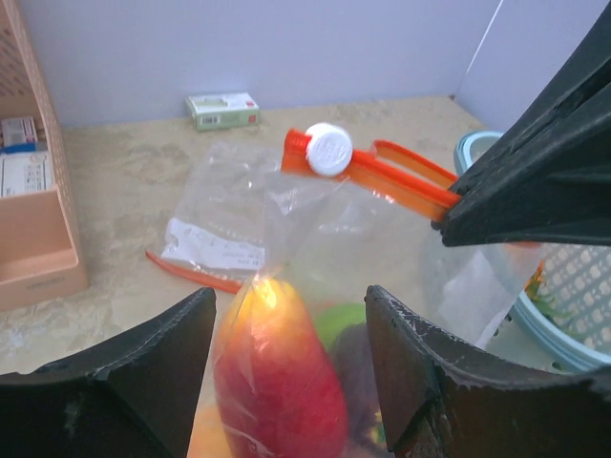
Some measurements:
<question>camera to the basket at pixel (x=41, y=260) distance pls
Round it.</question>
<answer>About 40 cm.</answer>
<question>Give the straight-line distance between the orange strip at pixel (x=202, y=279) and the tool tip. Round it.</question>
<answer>About 29 cm.</answer>
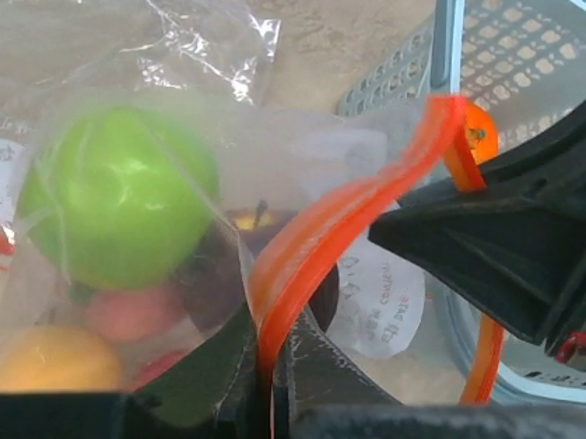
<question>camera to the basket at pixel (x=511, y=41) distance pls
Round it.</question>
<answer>About 43 cm.</answer>
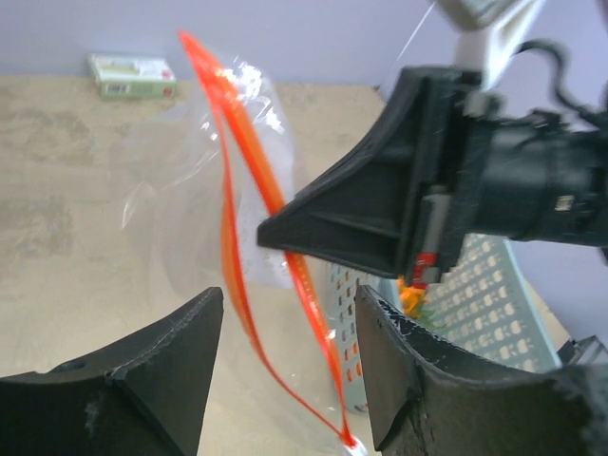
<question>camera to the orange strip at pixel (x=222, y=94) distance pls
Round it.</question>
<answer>About 17 cm.</answer>
